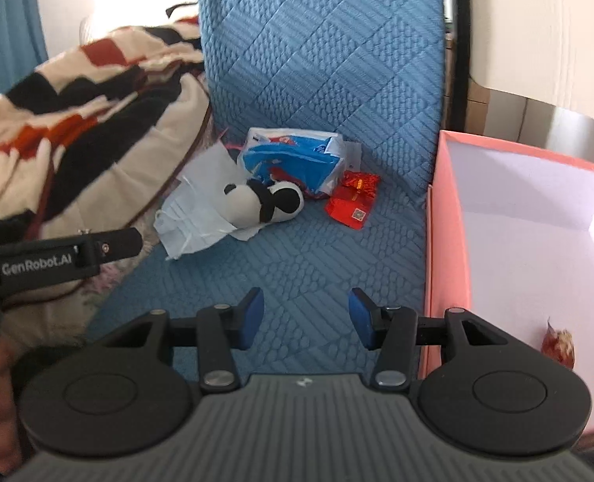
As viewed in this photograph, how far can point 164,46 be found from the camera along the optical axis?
1.789 ft

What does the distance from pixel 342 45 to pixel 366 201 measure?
0.216 metres

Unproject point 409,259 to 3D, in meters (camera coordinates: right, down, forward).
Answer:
(0.131, 0.023, 0.321)

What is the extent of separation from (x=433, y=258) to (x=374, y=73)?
23.9cm

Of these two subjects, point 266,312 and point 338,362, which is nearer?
point 338,362

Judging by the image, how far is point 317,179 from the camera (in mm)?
395

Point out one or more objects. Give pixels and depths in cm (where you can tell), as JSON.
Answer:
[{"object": "black-and-white plush toy", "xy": [262, 206], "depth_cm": 36.9}, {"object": "small red crumpled wrapper", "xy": [559, 343]}, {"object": "open pink box", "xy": [433, 257]}, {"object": "flat red packet", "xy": [354, 206], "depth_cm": 38.4}, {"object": "blue-and-white tissue pack", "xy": [293, 162], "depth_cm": 39.0}]

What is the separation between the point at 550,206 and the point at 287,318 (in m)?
0.398

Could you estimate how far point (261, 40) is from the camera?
337mm

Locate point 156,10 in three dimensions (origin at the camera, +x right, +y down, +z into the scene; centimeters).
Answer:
(-71.9, -112.8, 97.6)

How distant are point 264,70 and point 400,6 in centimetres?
21.0

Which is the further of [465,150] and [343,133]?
[343,133]

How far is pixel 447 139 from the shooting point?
30.5cm

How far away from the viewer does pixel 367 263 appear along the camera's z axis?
32.7cm

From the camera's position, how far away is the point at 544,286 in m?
0.256

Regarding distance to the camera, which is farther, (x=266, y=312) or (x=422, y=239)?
(x=422, y=239)

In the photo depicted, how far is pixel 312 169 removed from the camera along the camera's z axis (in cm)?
38.8

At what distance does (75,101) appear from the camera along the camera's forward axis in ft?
1.201
